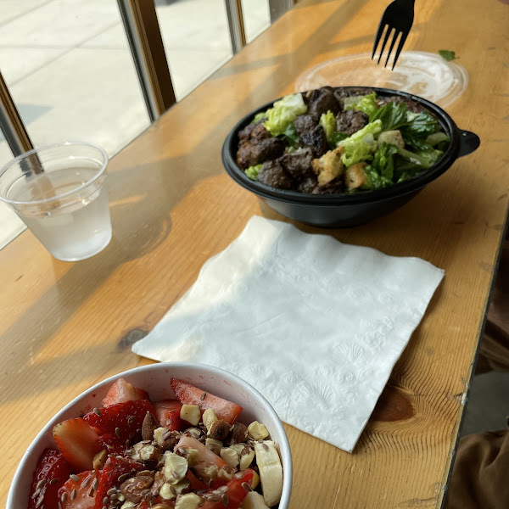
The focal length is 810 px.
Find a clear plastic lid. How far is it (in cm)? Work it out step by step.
Pixel: (400, 78)
Edges: (302, 73), (467, 78)
Span in the image = sqrt((467 - 302)^2 + (78 - 73)^2) = 165 px
Real span: about 14.6 cm
Distance from the camera = focal length * real span / span in the image = 810 * 14.6 / 165 = 71.7 cm
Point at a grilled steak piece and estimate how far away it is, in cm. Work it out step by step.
Pixel: (259, 152)
Edges: (237, 159), (283, 143)
Span in the image = sqrt((283 - 237)^2 + (159 - 143)^2) = 49 px
Real span: about 3.3 cm
Distance from the camera = focal length * real span / span in the image = 810 * 3.3 / 49 = 54.6 cm
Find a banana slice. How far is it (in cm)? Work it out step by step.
Pixel: (269, 471)
Edges: (265, 440), (274, 505)
Span in the image = sqrt((274 - 265)^2 + (505 - 440)^2) = 66 px
Real span: about 2.9 cm
Distance from the camera = focal length * real span / span in the image = 810 * 2.9 / 66 = 35.6 cm
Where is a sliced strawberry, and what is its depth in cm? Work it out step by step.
Pixel: (205, 400)
Edges: (170, 383), (237, 416)
Span in the image = sqrt((237 - 170)^2 + (416 - 383)^2) = 75 px
Real span: about 3.6 cm
Distance from the camera = focal length * real span / span in the image = 810 * 3.6 / 75 = 38.9 cm
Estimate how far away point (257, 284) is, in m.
0.512
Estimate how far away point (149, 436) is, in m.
0.378
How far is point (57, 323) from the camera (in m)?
0.509
